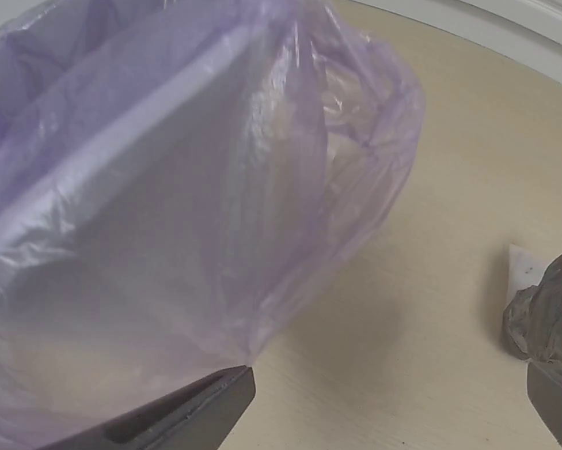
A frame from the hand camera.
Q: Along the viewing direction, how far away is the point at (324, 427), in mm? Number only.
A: 224
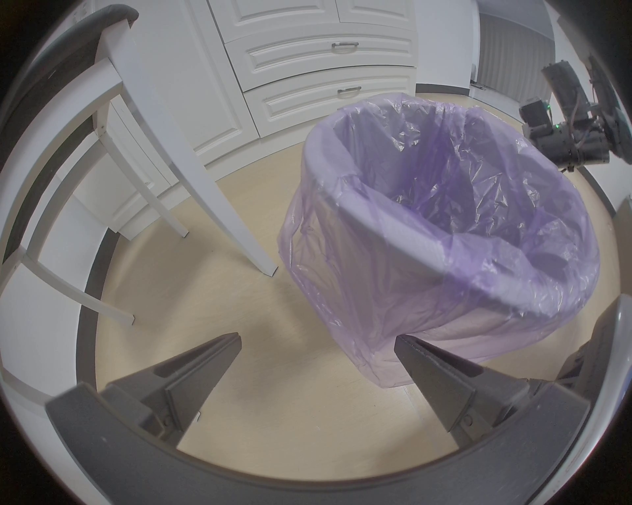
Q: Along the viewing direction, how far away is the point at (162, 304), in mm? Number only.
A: 345
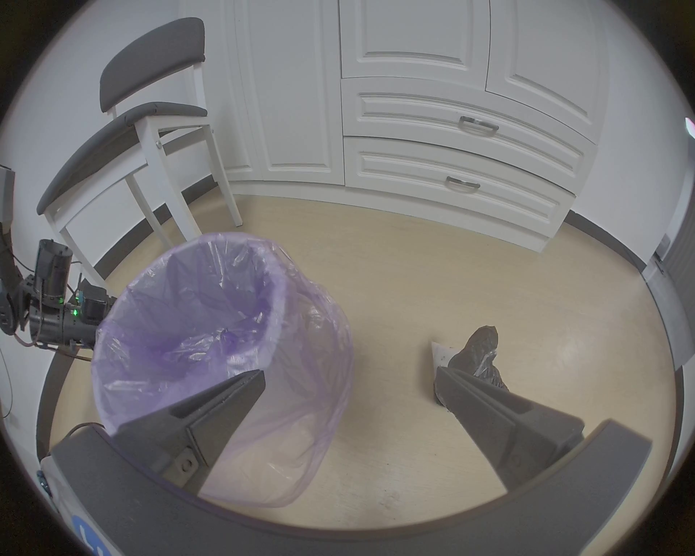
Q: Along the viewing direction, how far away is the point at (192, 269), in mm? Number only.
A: 197
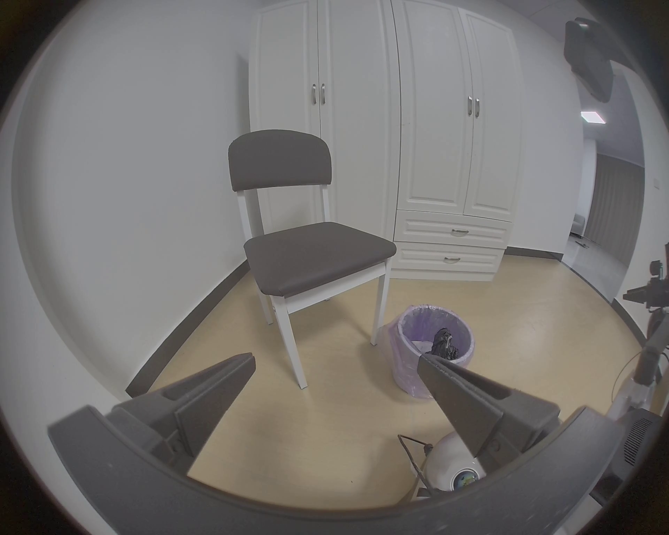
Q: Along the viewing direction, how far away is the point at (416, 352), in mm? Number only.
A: 407
